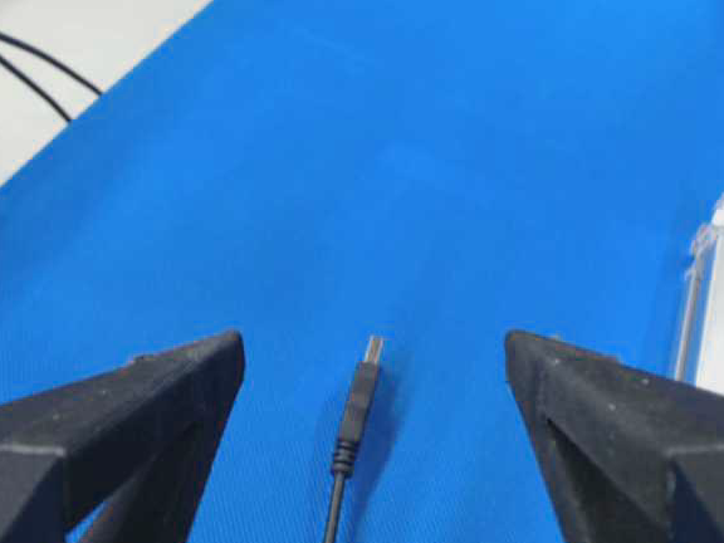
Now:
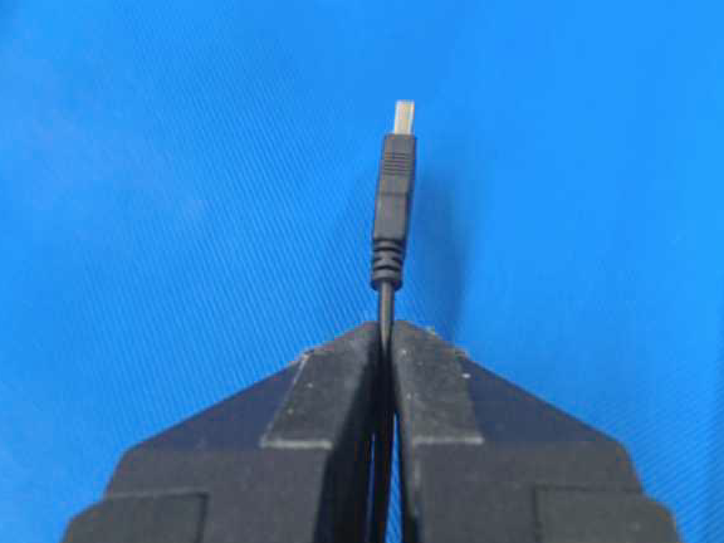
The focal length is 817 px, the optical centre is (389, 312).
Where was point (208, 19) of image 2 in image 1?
[248, 262]
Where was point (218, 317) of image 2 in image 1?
[216, 489]
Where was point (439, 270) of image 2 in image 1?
[388, 479]
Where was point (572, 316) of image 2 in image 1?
[482, 530]
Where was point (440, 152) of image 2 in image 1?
[403, 389]
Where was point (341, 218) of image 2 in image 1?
[321, 427]
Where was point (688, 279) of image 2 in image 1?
hidden
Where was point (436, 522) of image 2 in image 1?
on the gripper
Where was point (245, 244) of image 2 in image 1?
[247, 436]
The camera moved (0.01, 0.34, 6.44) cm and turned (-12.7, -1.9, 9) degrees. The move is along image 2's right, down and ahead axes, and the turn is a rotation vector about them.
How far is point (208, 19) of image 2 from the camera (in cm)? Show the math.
In image 1: (248, 262)
Lens distortion: small
With the camera's turn undone = (248, 262) rotated by (12.7, 1.9, -9) degrees = (250, 98)
Shift in y = 98 − 19 = 79 px
Pixels from centre = 98 − 312 = -214 px
Depth = (focal length × move down − pixels from centre × move ahead) / shift = (817 × 0.34 − (-214) × 6.44) / 79 = (277.78 − (-1378.16)) / 79 = 1655.94 / 79 = 21.0 cm
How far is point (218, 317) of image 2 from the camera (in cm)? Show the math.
In image 1: (216, 489)
Lens distortion: small
With the camera's turn undone = (216, 489) rotated by (12.7, 1.9, -9) degrees = (263, 327)
Shift in x = 263 − 218 = 45 px
Pixels from centre = 263 − 389 = -126 px
Depth = (focal length × move right − pixels from centre × move ahead) / shift = (817 × 0.01 − (-126) × 6.44) / 45 = (8.17 − (-811.44)) / 45 = 819.61 / 45 = 18.2 cm
